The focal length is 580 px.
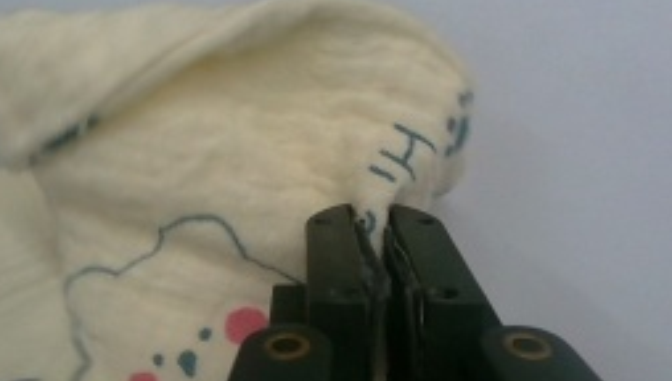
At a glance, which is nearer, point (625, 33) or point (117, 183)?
point (117, 183)

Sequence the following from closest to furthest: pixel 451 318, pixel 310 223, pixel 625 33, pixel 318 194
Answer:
1. pixel 451 318
2. pixel 310 223
3. pixel 318 194
4. pixel 625 33

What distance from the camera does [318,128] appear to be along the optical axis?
14.7cm

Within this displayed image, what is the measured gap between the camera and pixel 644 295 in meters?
0.15

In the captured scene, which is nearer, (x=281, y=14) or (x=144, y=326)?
(x=144, y=326)

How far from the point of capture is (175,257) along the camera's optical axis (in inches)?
5.23

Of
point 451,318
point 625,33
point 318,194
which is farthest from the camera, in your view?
point 625,33

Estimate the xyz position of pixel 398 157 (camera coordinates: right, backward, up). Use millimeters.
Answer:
(14, -137, 8)

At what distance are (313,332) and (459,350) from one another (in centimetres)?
2.0

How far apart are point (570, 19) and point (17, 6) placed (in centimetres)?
18.8

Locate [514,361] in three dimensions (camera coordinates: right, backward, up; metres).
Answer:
(0.021, -0.068, -0.020)

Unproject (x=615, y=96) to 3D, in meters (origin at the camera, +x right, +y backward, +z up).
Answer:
(0.087, -0.184, 0.029)

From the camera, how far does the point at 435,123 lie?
0.15 meters

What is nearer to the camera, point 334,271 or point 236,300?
point 334,271

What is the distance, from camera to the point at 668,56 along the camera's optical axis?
0.19 m

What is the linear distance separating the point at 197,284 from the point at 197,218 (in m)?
0.01

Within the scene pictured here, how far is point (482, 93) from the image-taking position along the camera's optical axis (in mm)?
183

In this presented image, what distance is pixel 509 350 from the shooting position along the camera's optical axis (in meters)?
0.07

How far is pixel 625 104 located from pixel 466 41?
5.3cm

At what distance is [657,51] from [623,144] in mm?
40

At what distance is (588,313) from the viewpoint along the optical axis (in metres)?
0.15

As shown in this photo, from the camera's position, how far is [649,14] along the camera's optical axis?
200mm

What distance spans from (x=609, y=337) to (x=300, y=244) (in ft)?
0.28
